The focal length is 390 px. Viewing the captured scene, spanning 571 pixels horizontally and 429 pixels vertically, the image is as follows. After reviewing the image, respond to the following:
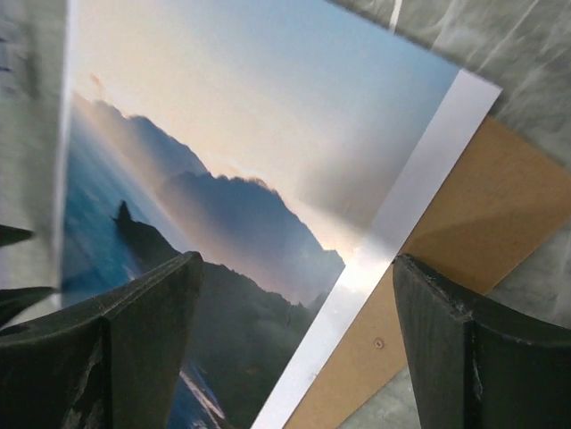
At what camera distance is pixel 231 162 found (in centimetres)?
21.3

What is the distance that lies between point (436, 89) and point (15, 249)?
0.568 metres

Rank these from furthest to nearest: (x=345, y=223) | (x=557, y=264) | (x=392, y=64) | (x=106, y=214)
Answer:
1. (x=106, y=214)
2. (x=345, y=223)
3. (x=392, y=64)
4. (x=557, y=264)

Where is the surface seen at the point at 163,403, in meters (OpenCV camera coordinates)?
(-0.035, 0.055, 0.114)

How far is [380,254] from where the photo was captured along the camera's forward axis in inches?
6.35

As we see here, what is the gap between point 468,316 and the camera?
0.081m

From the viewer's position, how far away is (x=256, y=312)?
0.730 ft

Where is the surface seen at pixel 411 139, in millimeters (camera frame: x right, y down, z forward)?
(48, -28, 143)

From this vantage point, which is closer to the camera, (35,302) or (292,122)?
(292,122)

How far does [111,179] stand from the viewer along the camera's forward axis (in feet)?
1.016

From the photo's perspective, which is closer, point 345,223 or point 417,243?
point 417,243

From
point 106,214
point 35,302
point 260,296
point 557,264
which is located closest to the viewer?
point 557,264

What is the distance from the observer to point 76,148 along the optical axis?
13.42 inches

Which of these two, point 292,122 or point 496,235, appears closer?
point 496,235

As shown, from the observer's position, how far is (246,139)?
20.2 centimetres

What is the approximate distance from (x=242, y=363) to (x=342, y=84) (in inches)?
6.86

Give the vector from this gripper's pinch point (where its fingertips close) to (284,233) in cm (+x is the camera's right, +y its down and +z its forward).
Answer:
(-0.5, -0.8, 4.7)

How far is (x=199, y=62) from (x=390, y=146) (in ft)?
0.407

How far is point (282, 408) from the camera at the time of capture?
22.3cm

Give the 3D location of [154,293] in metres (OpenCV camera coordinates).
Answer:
(-0.035, 0.021, 0.108)

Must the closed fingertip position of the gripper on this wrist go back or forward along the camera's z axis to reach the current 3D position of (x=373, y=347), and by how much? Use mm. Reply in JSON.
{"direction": "forward", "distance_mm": 23}

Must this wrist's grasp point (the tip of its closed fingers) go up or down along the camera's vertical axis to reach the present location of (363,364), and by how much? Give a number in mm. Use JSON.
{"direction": "down", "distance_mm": 52}

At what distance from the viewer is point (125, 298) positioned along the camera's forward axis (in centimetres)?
9.8

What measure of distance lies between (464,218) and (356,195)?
46 mm

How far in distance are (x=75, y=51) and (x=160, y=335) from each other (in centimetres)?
28.4

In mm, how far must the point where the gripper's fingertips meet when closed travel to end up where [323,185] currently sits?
42

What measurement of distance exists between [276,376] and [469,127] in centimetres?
16.8
